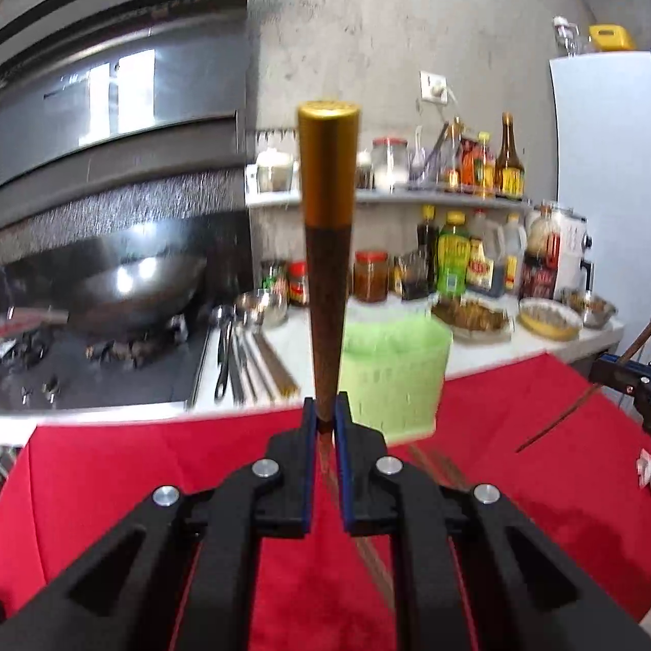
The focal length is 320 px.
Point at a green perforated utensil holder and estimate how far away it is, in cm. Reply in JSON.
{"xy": [392, 370], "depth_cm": 33.5}
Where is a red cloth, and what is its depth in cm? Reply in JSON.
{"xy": [76, 478], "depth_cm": 29.4}
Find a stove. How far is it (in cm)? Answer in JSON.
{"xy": [105, 374], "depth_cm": 51.3}
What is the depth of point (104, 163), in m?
0.56
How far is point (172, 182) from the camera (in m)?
0.66
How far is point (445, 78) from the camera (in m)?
0.65
